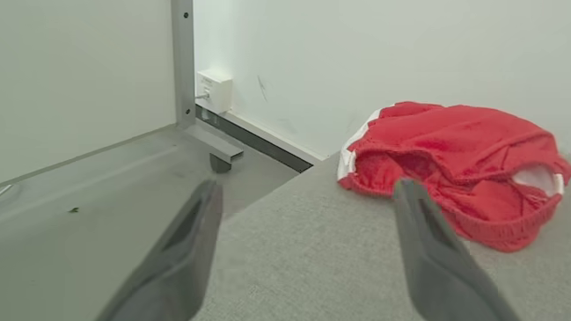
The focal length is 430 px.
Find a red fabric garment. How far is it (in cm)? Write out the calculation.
Pixel: (455, 147)
Edges: (367, 125), (558, 204)
Span in the image = √((558 - 367)² + (204 - 125)²) = 207 px
Physical span ≈ 18.0 cm
Distance = focal length × physical span / span in the image = 430 × 18.0 / 207 = 37.4 cm
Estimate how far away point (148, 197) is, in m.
0.886
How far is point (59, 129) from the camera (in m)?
0.767
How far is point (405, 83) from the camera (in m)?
0.769
